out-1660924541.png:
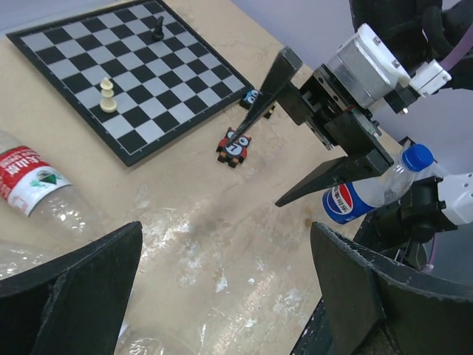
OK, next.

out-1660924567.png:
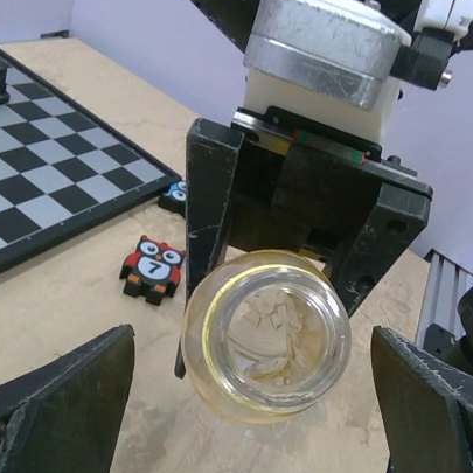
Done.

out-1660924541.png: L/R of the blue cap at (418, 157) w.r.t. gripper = right
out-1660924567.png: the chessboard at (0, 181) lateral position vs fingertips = left by 24.8 cm
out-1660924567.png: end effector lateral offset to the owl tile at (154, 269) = left by 10.5 cm
